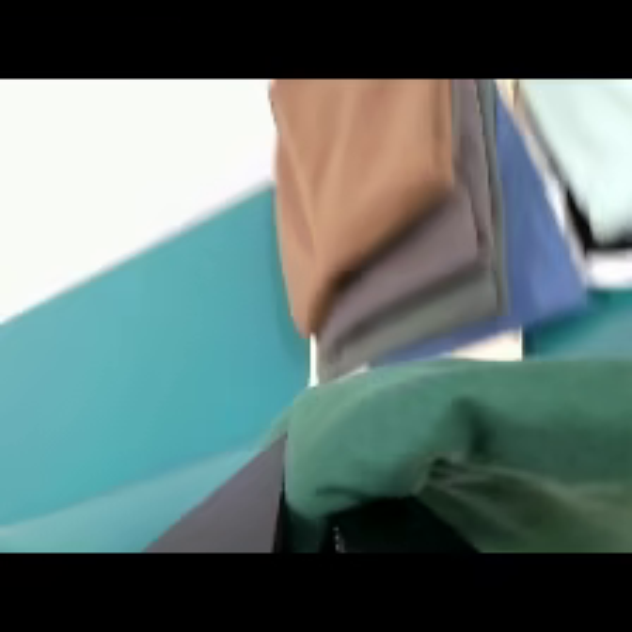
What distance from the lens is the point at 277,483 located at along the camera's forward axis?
0.443ft

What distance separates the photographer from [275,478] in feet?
0.449
